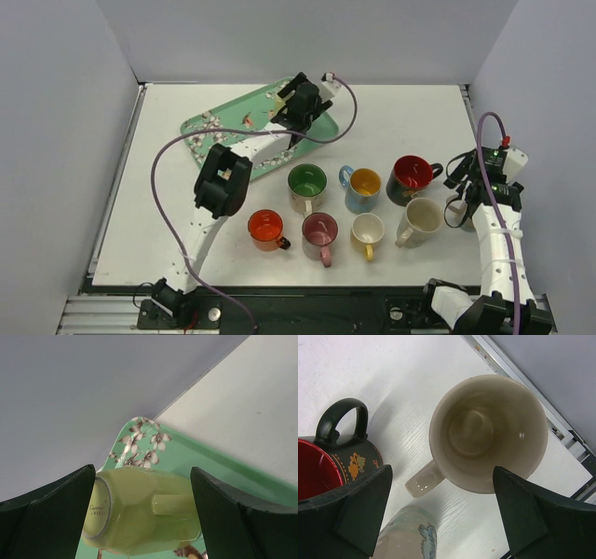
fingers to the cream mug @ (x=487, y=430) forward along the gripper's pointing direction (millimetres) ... 111
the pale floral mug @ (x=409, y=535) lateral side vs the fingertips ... left
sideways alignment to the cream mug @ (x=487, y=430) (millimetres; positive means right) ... 63
